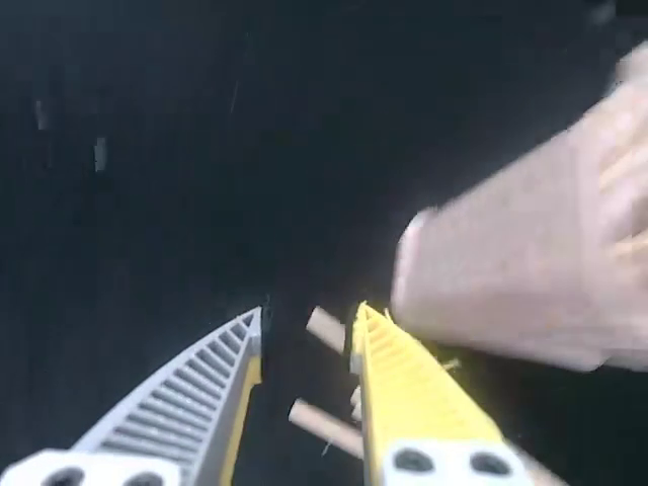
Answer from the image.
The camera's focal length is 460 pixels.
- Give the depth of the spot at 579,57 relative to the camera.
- Approx. 12.3 inches
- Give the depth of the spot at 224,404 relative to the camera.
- Approx. 3.6 inches
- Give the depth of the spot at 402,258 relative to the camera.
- Approx. 10.4 inches
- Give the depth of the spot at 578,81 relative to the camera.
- Approx. 12.1 inches
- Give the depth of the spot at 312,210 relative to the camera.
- Approx. 10.3 inches
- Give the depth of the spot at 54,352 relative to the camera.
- Approx. 8.9 inches
